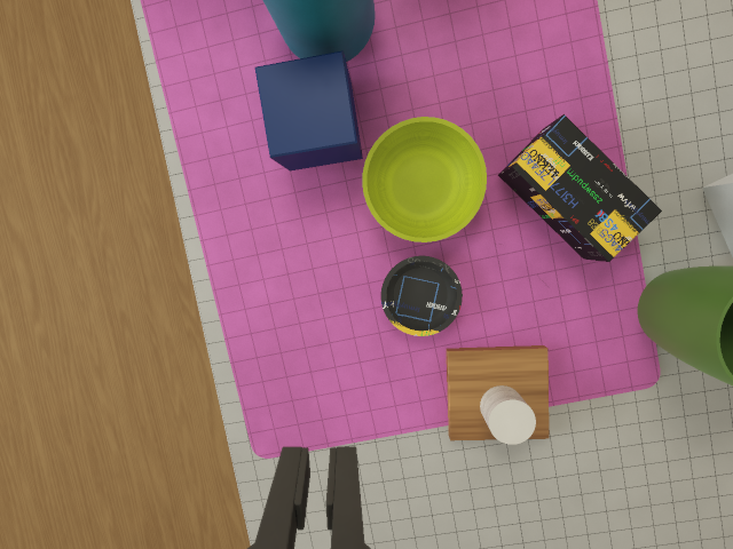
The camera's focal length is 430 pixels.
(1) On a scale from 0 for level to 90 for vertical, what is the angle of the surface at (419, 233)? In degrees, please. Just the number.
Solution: 60
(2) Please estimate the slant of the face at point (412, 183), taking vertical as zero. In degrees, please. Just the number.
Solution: 90
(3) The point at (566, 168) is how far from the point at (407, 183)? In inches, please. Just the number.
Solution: 3.9
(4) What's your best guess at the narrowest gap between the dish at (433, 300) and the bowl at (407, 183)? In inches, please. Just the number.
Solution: 0.5
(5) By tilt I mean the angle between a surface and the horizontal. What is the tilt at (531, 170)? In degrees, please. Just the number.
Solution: 0
